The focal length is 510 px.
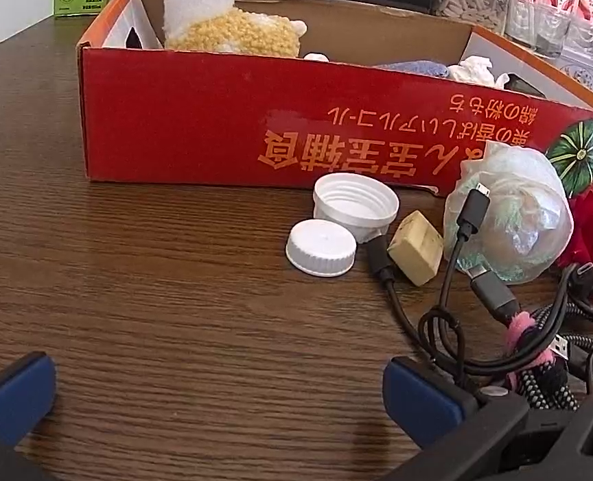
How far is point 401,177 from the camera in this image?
0.27 metres

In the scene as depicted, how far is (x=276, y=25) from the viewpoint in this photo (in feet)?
1.22

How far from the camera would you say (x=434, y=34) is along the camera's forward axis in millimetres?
451

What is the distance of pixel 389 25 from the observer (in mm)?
439

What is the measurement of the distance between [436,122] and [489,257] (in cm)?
7.8

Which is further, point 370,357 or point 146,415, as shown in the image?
point 370,357

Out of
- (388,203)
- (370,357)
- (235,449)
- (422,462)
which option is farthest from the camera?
(388,203)

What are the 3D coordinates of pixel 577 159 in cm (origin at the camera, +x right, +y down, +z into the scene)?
(17.9, -4.9, 28.6)

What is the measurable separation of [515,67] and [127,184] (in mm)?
334

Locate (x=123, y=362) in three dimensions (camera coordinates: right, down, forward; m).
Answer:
(-0.056, 0.041, 0.158)

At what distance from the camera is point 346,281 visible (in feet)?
0.70

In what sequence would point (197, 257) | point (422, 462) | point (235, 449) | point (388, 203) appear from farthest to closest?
point (388, 203), point (197, 257), point (235, 449), point (422, 462)

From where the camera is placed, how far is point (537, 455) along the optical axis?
0.285 ft

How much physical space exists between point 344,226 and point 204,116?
8.2 cm

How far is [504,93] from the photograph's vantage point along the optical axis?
24.8cm

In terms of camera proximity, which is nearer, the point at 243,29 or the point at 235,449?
the point at 235,449

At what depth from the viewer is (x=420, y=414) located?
116 mm

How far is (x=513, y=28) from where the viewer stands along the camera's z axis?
0.56 metres

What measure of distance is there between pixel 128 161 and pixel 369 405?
0.526 ft

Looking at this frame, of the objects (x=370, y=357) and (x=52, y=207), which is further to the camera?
(x=52, y=207)

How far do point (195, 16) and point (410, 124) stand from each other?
0.611 ft

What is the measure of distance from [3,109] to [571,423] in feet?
1.19

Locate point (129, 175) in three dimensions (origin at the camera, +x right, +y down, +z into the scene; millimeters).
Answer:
(-82, -32, 244)
